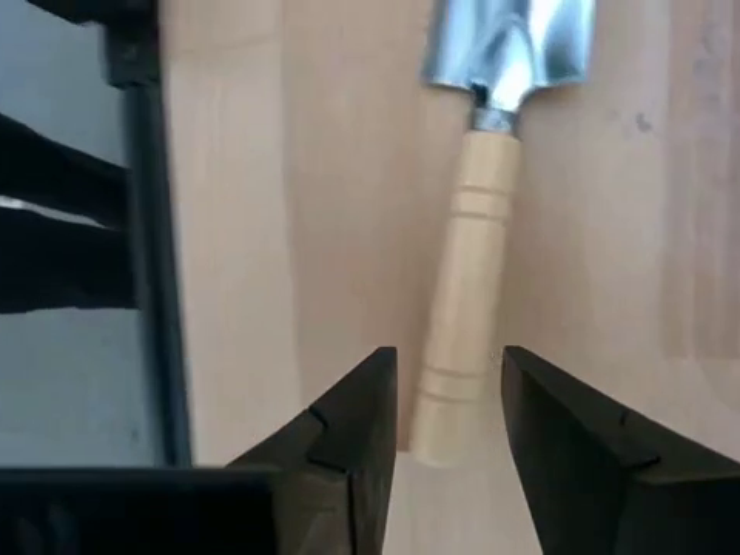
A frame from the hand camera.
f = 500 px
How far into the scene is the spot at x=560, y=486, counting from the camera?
Roughly 73 mm from the viewpoint.

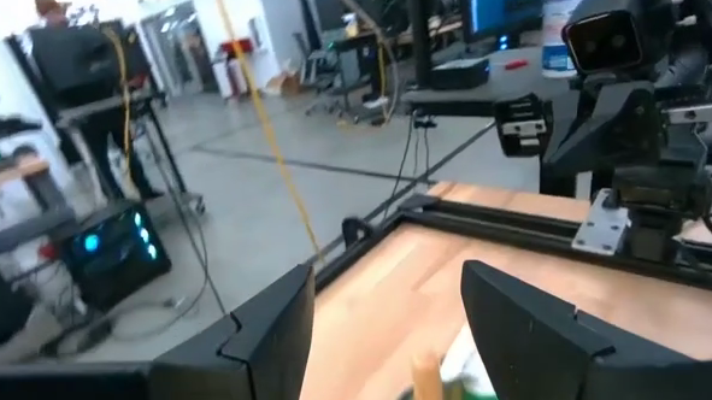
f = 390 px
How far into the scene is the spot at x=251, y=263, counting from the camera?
Roughly 2344 mm from the viewpoint.

